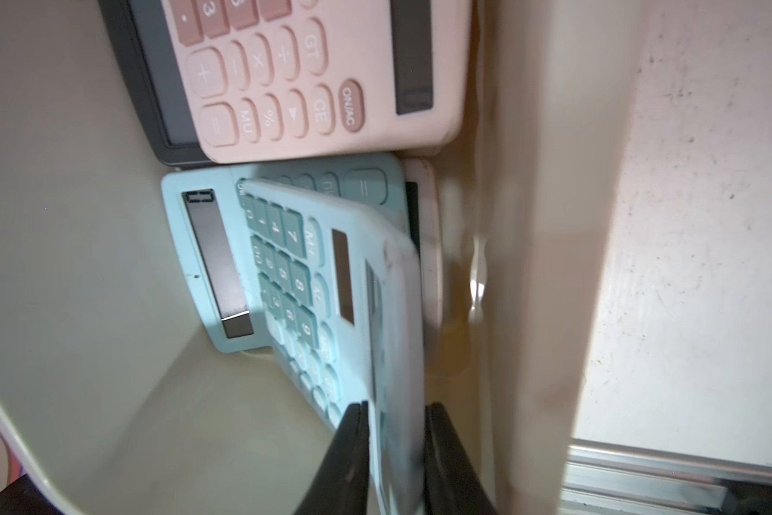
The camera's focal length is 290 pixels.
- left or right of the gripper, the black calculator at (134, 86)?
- left
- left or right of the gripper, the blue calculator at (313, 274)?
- left
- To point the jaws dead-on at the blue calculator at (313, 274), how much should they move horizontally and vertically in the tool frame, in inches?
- left: 1.5 in, then up: 1.0 in
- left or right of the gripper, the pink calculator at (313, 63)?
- left
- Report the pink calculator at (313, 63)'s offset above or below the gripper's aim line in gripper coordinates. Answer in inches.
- up: 3.9 in
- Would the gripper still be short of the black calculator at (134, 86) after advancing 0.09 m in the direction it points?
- yes
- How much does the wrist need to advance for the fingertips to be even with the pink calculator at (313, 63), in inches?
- 3.0 in
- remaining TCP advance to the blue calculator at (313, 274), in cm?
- 4.6 cm
